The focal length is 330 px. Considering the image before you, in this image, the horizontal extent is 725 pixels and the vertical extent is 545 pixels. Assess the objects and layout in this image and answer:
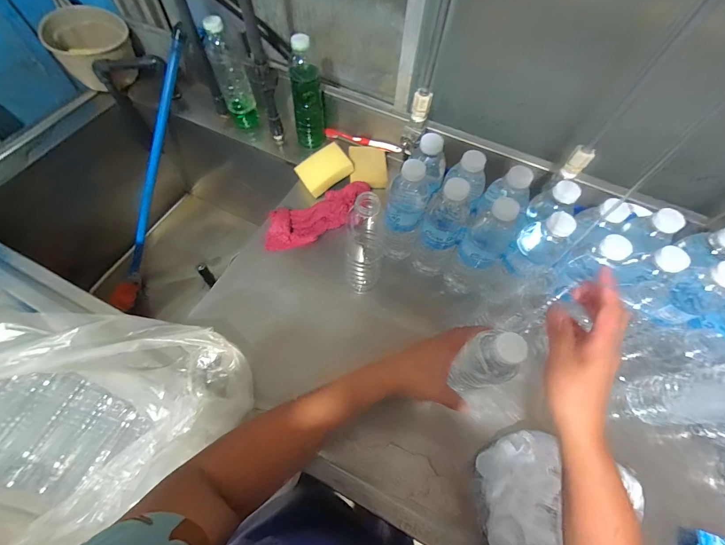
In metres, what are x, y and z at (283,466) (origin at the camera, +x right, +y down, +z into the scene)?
(-0.081, 0.200, 0.335)

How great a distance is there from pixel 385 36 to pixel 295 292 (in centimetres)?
54.0

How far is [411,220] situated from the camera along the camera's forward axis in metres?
0.493

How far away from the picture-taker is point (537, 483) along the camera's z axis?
42.1 cm

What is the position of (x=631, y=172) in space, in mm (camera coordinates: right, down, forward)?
(486, -180, 593)

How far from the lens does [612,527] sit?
0.264 meters

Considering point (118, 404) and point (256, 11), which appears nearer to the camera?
point (118, 404)

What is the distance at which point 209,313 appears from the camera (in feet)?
1.783

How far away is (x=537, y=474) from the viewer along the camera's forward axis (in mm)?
427

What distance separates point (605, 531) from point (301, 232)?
55.1 centimetres

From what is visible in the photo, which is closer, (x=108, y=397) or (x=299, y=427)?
(x=299, y=427)

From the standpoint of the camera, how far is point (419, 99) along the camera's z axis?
0.505m

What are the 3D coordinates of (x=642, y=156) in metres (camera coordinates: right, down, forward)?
(0.498, -0.206, 0.584)

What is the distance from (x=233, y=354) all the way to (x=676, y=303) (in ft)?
2.052

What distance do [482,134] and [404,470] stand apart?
64.5cm

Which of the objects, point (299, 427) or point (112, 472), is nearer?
point (299, 427)

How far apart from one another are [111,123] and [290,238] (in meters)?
0.640

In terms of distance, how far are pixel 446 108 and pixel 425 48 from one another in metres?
0.121

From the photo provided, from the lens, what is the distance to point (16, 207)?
0.691 m

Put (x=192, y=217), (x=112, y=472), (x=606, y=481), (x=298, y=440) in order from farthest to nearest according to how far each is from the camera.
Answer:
1. (x=192, y=217)
2. (x=112, y=472)
3. (x=298, y=440)
4. (x=606, y=481)

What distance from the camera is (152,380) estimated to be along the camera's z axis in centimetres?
47.5

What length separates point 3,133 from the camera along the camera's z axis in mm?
805

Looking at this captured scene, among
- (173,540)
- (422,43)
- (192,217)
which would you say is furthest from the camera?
(192,217)
